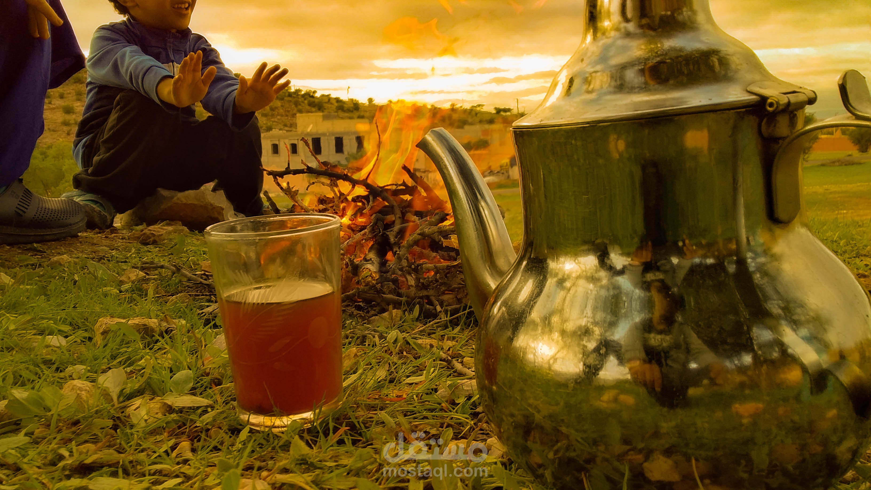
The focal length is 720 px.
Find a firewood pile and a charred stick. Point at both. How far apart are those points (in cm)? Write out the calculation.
Firewood pile: at (386, 237), depth ≈ 126.3 cm
Charred stick: at (353, 181), depth ≈ 129.1 cm
Gap across the image ≈ 11.7 cm
Depth gap = 129.1 - 126.3 = 2.8 cm
Straight-line distance = sqrt(gap across the image^2 + depth gap^2) = sqrt(11.7^2 + 2.8^2) = 12.0 cm
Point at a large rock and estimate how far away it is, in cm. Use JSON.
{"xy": [183, 208], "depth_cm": 201.9}
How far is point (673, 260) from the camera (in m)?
0.628
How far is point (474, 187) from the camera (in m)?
0.741
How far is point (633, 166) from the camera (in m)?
0.627
